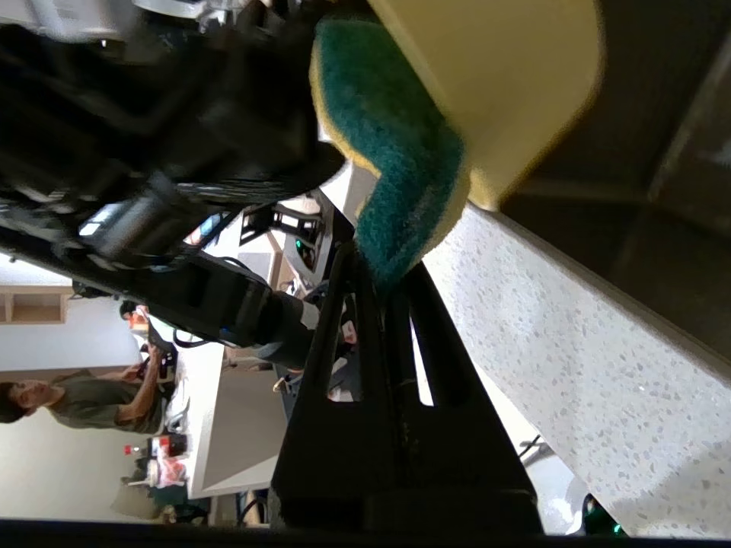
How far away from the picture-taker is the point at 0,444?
124.46 inches

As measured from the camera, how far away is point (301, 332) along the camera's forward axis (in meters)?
0.565

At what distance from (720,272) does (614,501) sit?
21.6 centimetres

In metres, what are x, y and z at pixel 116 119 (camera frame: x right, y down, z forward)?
(-0.104, -0.065, 0.198)

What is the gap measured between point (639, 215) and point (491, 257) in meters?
0.194

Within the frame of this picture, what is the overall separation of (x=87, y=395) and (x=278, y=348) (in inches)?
96.16

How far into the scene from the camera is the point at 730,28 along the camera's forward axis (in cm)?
41.0

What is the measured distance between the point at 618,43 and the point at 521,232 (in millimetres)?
176

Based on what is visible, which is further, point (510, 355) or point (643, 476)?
point (510, 355)

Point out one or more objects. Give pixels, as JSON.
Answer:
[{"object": "bowl", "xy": [496, 76]}, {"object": "sponge", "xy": [397, 153]}]

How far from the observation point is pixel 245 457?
1.718 metres

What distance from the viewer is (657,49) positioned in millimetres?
398

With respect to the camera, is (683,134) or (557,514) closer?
(683,134)

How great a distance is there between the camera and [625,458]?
0.857 feet

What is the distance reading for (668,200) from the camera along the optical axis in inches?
17.94

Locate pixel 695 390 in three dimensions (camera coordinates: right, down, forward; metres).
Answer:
(0.148, 0.052, 0.231)

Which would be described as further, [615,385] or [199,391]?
[199,391]

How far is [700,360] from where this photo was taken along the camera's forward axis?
0.232 meters
